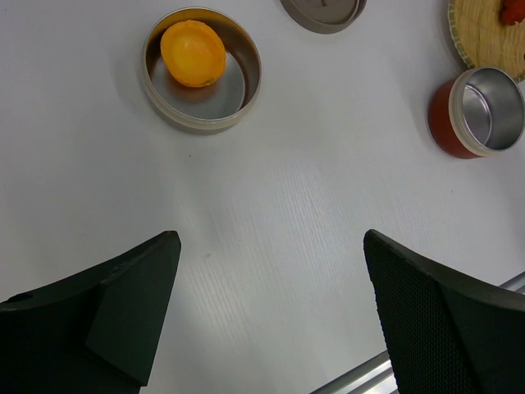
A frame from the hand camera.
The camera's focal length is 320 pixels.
Only counting the approach direction, the shallow round cream-rimmed metal tin seen at (208, 110) is forward of the fingertip plane by 21 cm.
Counting only the direction the gripper points, the round grey-brown lid seen at (325, 16) is ahead of the jaw tips by 34 cm.
Measured sideways from the fingers, the position of the shallow round cream-rimmed metal tin seen at (208, 110) is 7 cm left.
Centering the tool tip on the round grey-brown lid seen at (325, 16) calls for a sideways translation of 7 cm right.
